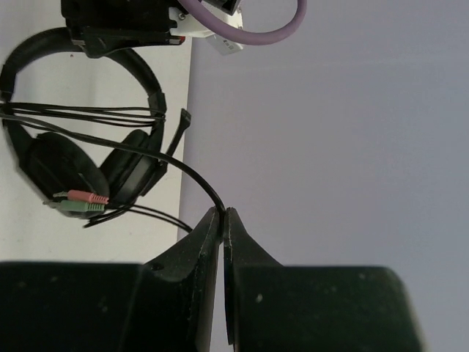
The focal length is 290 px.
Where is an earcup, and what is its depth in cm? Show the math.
Location: (56, 141)
Edge pixels: (47, 132), (109, 190)
Span in the image = √((109 − 47)² + (190 − 132)²) = 85 px
True span ≈ 7.5 cm
Distance from the camera = focal length × true span / span in the image = 290 × 7.5 / 85 = 25.6 cm
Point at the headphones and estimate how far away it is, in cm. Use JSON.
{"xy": [53, 161], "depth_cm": 25.1}
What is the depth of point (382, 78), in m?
0.60
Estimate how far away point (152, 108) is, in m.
0.34
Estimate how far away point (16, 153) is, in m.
0.25
